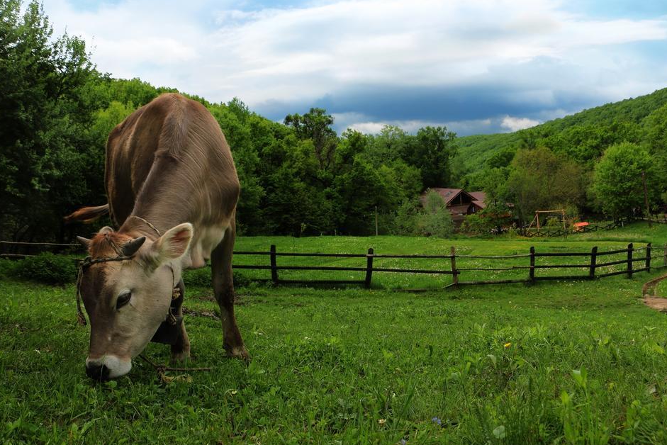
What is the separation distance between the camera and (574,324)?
7.70 metres

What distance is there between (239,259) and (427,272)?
28.6 ft

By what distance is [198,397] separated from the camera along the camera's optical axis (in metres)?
3.41

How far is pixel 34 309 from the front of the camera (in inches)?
275

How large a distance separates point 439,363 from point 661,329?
16.9 ft

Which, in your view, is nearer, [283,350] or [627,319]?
[283,350]

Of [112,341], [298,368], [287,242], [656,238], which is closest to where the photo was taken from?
[112,341]

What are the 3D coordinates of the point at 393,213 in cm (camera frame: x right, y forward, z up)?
(723, 5974, 107)

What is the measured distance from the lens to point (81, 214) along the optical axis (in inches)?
240

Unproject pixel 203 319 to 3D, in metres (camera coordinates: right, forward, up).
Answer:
(-2.10, 7.97, -1.57)

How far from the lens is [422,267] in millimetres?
24452

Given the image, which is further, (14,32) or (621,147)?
(621,147)

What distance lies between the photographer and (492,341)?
4806 mm

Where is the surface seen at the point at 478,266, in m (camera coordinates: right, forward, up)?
(6.96, 24.03, -2.13)

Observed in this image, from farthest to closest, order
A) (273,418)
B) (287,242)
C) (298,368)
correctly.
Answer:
(287,242)
(298,368)
(273,418)

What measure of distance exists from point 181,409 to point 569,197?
7148 cm

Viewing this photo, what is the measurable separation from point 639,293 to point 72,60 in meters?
25.8

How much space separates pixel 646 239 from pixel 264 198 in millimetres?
35112

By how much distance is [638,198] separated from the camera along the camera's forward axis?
6264cm

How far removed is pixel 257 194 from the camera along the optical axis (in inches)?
1789

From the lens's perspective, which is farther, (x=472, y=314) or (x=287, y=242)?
(x=287, y=242)

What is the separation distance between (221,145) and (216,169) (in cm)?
41

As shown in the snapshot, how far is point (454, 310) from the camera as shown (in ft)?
41.0
